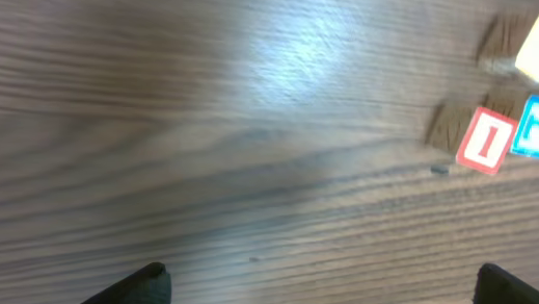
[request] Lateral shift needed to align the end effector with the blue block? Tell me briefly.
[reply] Close to 12.4 centimeters right.
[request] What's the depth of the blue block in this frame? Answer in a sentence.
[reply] It's roughly 19.0 centimeters from the lens.
